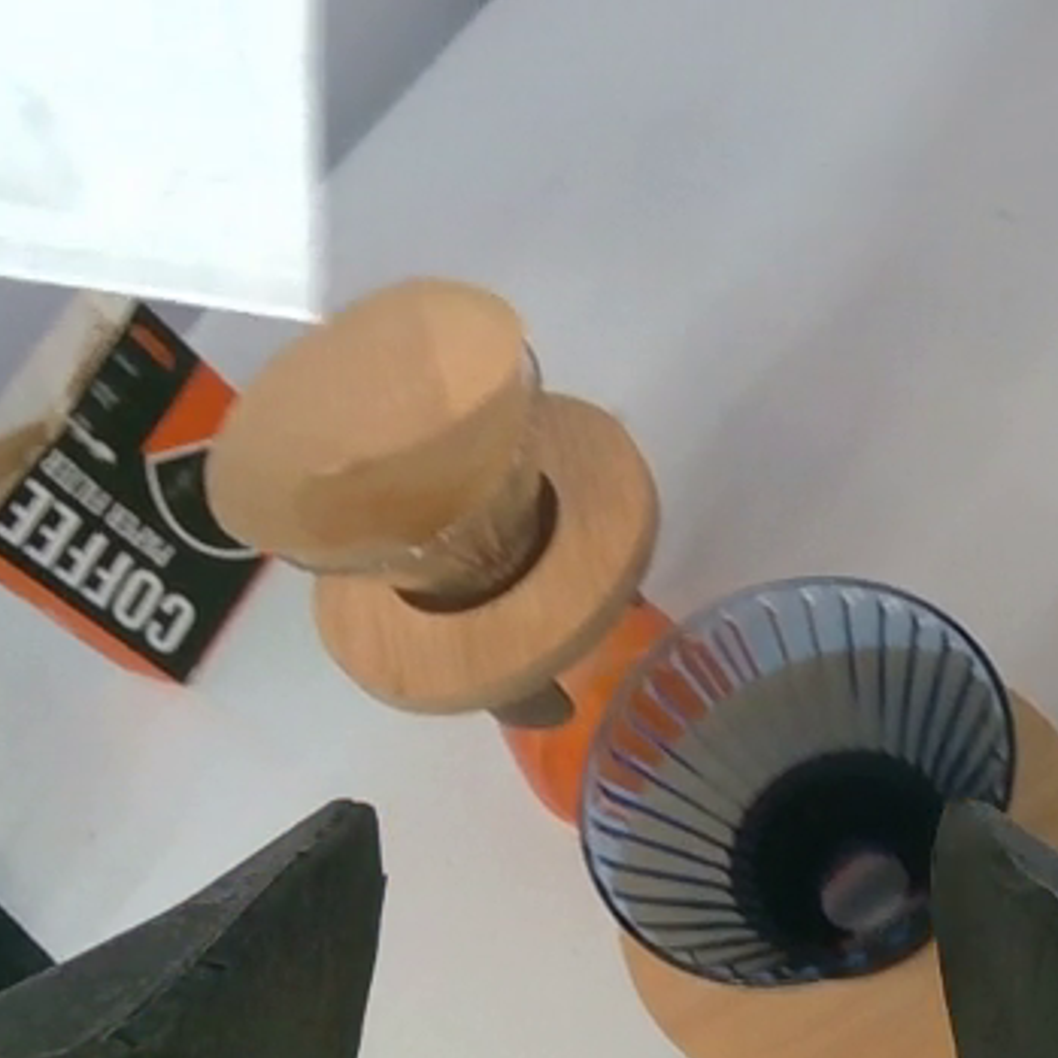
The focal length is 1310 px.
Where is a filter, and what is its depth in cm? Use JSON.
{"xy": [807, 719], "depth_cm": 32.4}
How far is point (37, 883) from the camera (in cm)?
61.4
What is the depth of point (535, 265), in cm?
71.4
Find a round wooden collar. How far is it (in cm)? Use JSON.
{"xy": [835, 1053], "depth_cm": 29.6}
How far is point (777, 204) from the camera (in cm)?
66.7
